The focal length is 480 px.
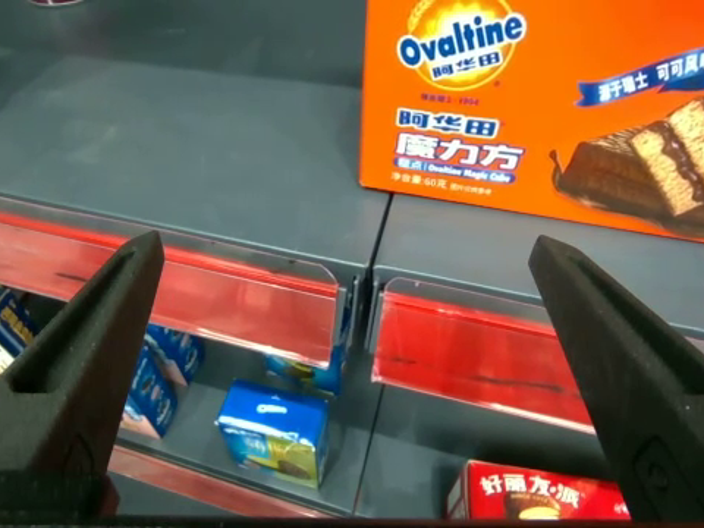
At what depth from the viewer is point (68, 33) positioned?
33.8 centimetres

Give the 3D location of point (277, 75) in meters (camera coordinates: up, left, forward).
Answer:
(0.118, 0.047, 0.296)

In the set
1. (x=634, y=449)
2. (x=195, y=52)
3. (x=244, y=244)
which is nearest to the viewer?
(x=634, y=449)

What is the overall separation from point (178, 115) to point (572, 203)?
0.211 m

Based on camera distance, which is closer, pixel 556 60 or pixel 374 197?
pixel 556 60

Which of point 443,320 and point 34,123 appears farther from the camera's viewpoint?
point 34,123

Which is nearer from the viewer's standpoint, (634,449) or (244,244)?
(634,449)

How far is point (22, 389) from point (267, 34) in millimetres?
317

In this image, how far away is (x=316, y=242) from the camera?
208 millimetres

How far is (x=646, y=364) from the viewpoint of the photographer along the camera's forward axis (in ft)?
0.280

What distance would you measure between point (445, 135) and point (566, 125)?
4.4 cm

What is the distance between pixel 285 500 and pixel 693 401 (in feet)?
1.573

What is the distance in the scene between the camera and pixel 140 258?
4.05 inches

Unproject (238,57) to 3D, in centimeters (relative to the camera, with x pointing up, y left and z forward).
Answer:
(13.6, 7.6, 31.1)

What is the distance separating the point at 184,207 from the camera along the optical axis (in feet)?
0.726

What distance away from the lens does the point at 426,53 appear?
17.6cm

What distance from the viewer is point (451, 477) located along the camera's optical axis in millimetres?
510

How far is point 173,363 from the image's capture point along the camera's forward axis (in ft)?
1.717

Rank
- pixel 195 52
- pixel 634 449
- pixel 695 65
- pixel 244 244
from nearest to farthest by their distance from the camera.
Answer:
pixel 634 449
pixel 695 65
pixel 244 244
pixel 195 52

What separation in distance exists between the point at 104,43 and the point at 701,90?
0.348 metres

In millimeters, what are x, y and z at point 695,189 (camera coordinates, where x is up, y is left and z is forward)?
(28, -128, 189)

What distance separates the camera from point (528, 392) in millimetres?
192

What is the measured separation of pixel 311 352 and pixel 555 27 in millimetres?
154
